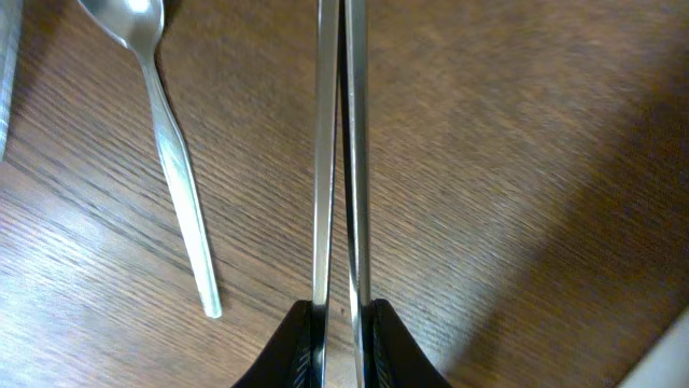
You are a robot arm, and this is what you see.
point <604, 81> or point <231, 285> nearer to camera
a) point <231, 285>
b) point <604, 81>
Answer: b)
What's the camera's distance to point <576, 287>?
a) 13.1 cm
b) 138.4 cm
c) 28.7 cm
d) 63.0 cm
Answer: a)
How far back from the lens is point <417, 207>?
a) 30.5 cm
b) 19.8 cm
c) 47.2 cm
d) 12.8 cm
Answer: d)
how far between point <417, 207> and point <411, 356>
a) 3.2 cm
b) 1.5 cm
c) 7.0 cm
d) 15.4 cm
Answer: c)
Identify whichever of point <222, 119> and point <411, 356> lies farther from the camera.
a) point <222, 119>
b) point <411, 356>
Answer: a)
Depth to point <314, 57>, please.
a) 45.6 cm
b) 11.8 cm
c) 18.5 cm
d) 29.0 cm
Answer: b)
